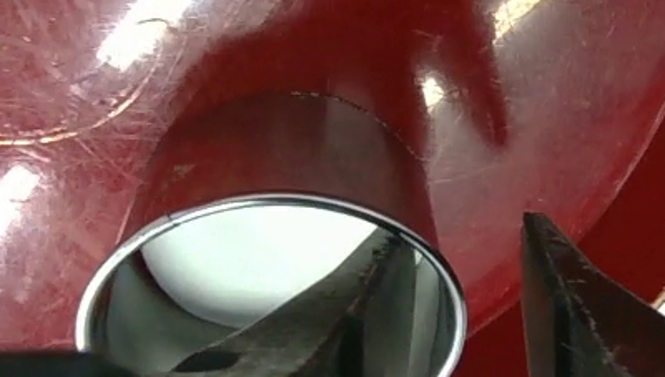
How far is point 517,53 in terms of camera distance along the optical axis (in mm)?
142

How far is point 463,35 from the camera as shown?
140mm

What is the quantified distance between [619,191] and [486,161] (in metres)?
0.04

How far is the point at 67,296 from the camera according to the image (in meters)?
0.18

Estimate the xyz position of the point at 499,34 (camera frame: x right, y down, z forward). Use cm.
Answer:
(3.4, -3.1, 14.0)

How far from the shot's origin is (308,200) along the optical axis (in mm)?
123

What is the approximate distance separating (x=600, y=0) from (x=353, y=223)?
0.07m

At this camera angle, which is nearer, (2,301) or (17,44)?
(17,44)

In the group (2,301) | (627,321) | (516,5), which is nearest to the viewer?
(627,321)

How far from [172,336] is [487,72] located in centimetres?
9.2

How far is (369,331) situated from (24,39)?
0.09 meters

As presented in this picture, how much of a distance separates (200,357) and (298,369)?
0.043 ft

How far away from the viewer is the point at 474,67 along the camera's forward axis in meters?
0.14

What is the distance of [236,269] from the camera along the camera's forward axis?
0.552 ft

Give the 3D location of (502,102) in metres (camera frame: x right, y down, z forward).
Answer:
(0.036, -0.018, 0.150)

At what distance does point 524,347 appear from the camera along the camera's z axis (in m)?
0.18

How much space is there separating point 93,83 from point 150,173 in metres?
0.02

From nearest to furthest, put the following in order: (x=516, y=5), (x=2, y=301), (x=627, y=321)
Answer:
(x=627, y=321)
(x=516, y=5)
(x=2, y=301)

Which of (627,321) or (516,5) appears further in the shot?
(516,5)

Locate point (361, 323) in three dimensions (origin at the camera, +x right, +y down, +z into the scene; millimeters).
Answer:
(4, 16, 90)

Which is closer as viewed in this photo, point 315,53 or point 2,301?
point 315,53

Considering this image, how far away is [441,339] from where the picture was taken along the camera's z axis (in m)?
0.15

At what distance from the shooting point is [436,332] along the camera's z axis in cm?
14.9
